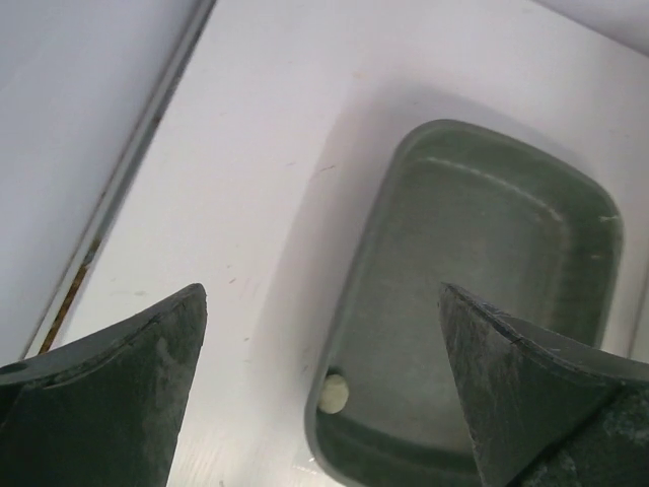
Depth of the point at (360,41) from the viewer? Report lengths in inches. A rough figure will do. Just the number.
17
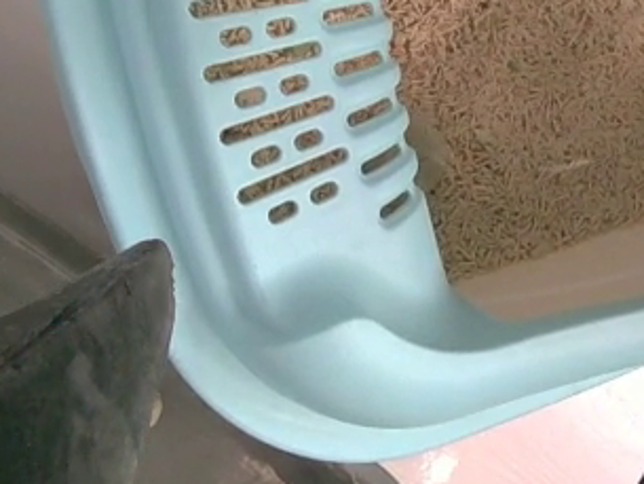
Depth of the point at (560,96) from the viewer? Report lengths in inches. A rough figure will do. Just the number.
14
